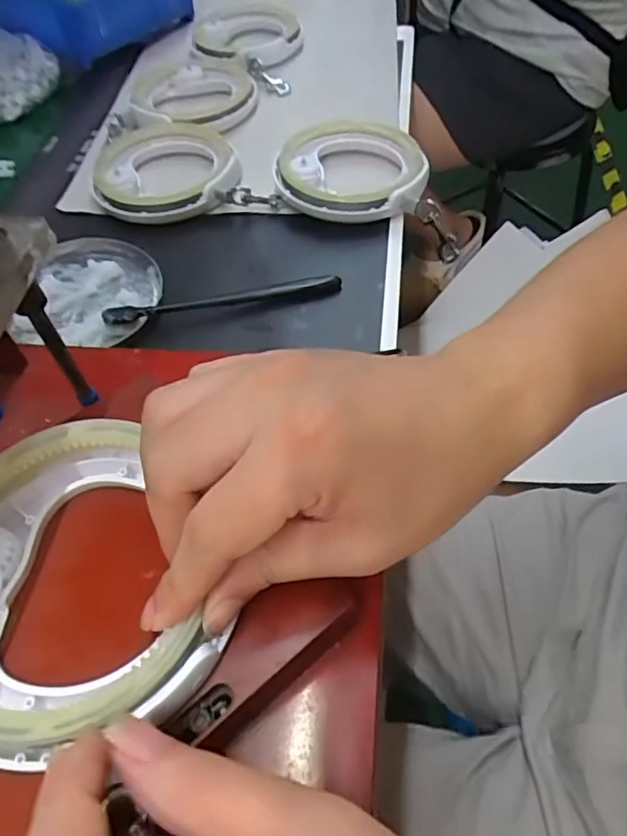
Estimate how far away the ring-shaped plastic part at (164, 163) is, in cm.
52.2
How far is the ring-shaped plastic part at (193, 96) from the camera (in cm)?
60.3
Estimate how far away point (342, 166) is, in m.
0.495
